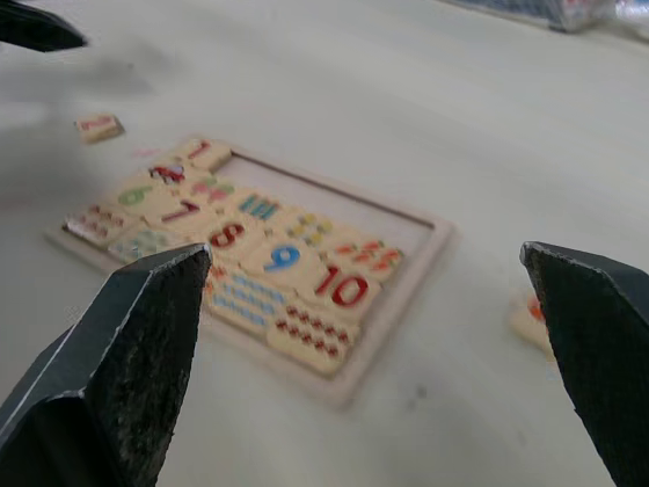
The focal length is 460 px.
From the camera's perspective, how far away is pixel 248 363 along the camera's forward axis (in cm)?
19.2

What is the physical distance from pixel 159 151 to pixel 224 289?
5.99 inches

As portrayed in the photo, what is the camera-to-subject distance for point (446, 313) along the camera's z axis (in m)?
0.210

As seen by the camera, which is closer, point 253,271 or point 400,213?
point 253,271

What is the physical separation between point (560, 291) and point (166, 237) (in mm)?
209

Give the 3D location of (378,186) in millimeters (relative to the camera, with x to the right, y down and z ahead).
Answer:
(34, -37, 284)

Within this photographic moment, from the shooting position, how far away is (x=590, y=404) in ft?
0.260

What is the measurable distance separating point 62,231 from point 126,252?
0.050 m

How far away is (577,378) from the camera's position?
0.083 metres

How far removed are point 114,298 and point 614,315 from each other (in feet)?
0.258

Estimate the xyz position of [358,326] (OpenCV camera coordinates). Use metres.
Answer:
(0.015, 0.037, 0.204)

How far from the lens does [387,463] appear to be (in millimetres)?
163

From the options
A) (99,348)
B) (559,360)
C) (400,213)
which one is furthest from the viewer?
(400,213)

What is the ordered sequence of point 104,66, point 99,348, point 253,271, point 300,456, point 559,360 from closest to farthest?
point 99,348
point 559,360
point 300,456
point 253,271
point 104,66

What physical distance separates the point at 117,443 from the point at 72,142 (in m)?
0.332

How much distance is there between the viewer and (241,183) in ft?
0.937

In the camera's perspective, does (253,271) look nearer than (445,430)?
No

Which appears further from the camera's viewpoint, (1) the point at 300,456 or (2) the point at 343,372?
(2) the point at 343,372

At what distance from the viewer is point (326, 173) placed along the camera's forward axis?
0.294 m

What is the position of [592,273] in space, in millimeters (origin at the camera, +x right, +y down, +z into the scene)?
(46, 5, 76)

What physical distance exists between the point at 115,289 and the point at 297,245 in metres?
0.171

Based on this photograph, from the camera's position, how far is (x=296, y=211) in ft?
0.858

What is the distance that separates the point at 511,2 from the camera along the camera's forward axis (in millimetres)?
506
